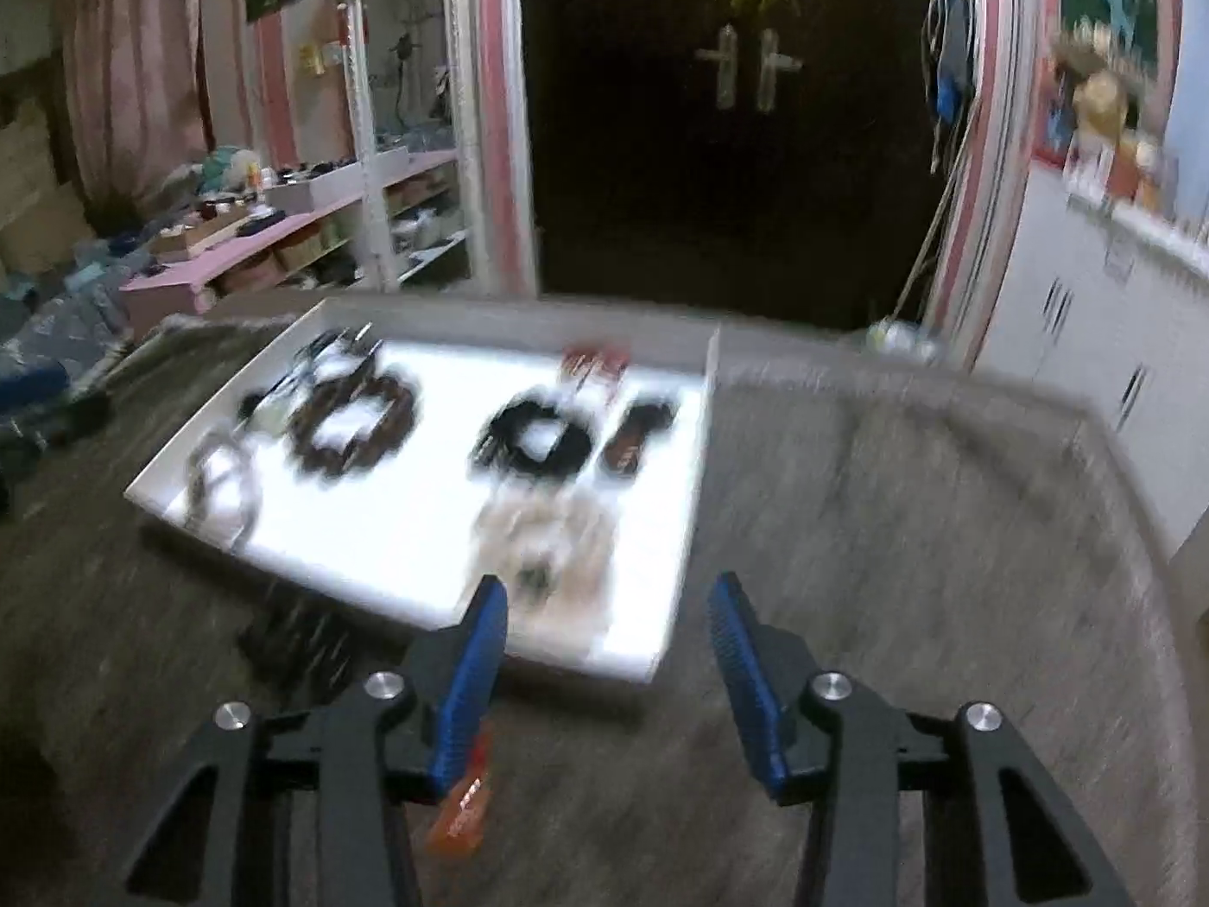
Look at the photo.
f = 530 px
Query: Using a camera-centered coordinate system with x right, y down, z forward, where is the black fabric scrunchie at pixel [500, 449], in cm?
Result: -6.0, 0.2, 30.1
